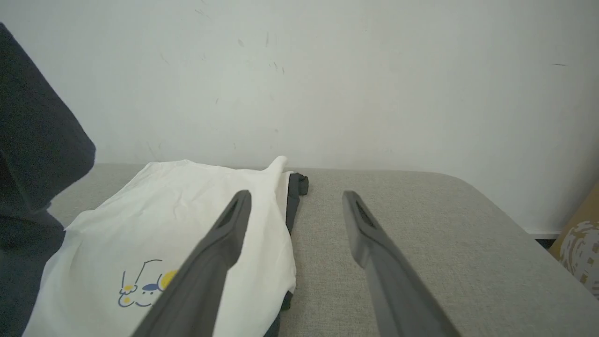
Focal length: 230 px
The distance from the camera to the point at <328, 106> comes out to five hundred ninety-two millimetres.
Looking through the camera, the point at <406, 208> is about three hundred seventy-two millimetres away.
From where the picture was taken, the point at <493, 302> is about two hundred thirty-two millimetres away.
The picture puts the point at <392, 197> at a depth of four hundred millimetres.
In camera coordinates, the point at <222, 24> has a depth of five hundred twenty-six millimetres.
The picture puts the point at <409, 150> at a depth of six hundred twenty-eight millimetres.
The distance from the camera to the point at <242, 223> comes out to ninety-two millimetres.
The real-world distance between the point at <222, 24> and the point at <409, 150> is approximately five hundred sixty-nine millimetres.
